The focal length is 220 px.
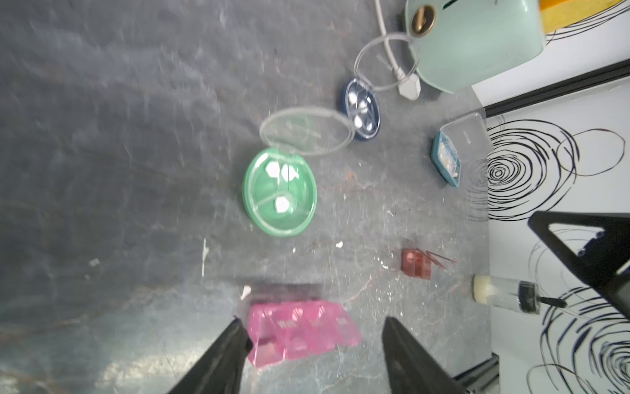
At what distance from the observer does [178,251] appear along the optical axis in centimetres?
15.7

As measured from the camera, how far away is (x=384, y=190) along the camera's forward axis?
322 mm

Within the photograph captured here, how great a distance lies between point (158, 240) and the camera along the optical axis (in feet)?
0.494

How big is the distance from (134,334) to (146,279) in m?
0.032

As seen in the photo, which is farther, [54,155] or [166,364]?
[166,364]

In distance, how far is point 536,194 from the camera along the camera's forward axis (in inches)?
25.25

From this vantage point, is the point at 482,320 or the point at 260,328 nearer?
the point at 260,328

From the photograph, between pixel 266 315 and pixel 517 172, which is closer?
pixel 266 315

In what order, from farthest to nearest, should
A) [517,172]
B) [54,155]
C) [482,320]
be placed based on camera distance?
[517,172] > [482,320] > [54,155]

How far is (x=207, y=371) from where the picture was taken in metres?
0.065

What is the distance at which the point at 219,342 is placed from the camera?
3.01 inches

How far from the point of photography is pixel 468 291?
0.506m

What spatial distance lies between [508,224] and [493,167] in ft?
0.597

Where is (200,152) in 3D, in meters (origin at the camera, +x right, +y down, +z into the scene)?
(-0.087, -0.033, 0.170)

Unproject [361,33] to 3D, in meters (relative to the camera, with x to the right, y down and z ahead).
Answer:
(0.068, -0.218, 0.310)

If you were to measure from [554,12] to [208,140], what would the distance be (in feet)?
1.570

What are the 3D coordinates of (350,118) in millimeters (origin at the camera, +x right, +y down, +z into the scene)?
(47, -92, 273)

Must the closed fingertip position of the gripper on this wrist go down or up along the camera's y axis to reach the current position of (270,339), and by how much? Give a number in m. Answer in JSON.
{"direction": "down", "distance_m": 0.052}

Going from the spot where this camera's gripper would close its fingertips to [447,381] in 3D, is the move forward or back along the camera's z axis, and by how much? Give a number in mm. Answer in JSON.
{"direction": "back", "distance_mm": 35}

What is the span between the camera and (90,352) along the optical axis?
0.416 ft

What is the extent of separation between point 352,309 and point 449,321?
0.292 m

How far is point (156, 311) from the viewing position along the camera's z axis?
0.147 m

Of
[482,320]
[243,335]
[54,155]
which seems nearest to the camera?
[243,335]

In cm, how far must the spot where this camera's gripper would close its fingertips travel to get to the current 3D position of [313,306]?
11.9

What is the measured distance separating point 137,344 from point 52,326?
42 millimetres

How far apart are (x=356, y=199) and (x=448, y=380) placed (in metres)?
0.228

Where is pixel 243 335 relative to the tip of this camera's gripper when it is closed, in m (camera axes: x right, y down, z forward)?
(-0.031, 0.006, 0.002)
